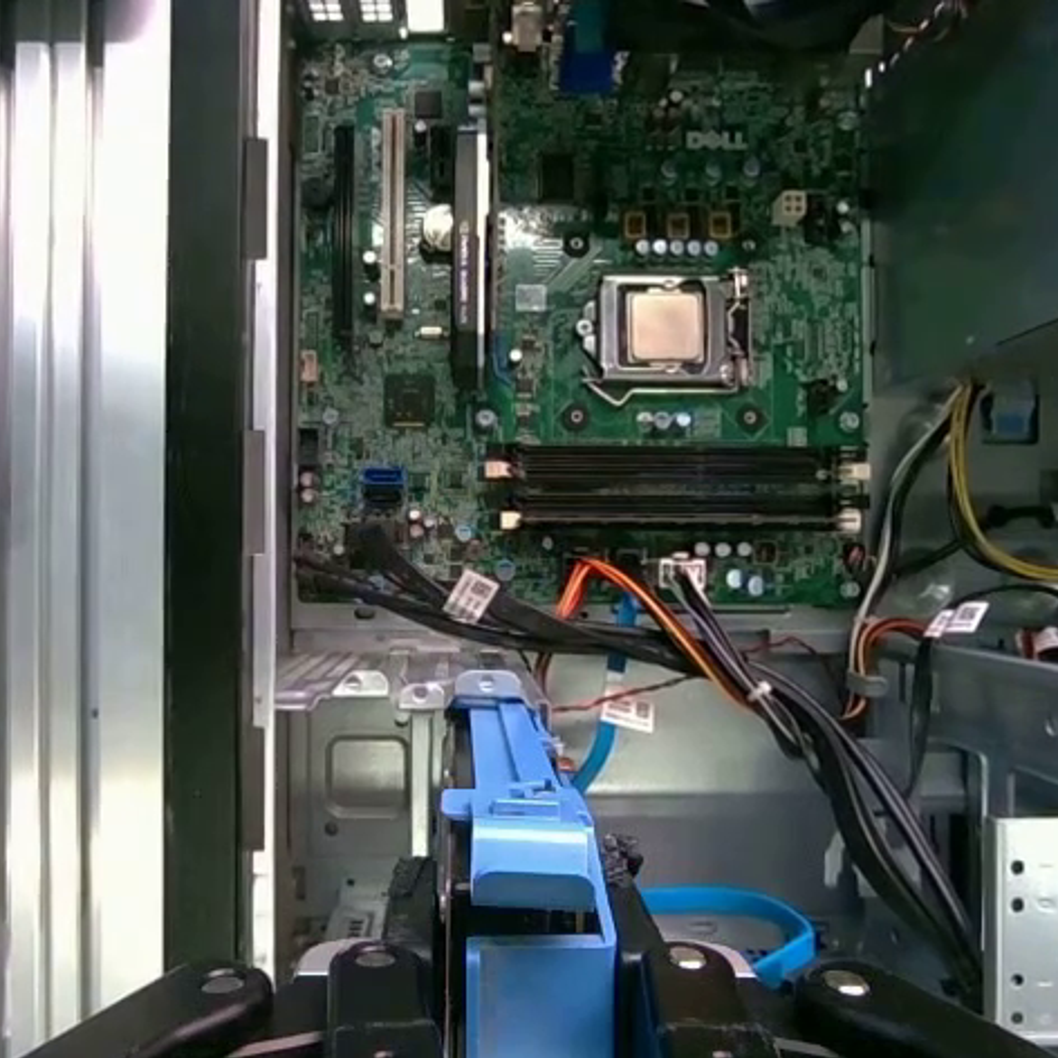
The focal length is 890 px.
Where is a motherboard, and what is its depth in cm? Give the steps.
Position in the image: (583, 308)
Endpoints: (301, 317), (864, 331)
Size in the image = √((864 - 301)² + (331 - 317)²) = 563 px
Actual size ≈ 24.2 cm
Distance = focal length · actual size / size in the image = 890 · 24.2 / 563 = 38.3 cm
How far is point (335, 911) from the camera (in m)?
0.38
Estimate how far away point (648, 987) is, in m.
0.11
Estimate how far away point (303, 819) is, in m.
0.39
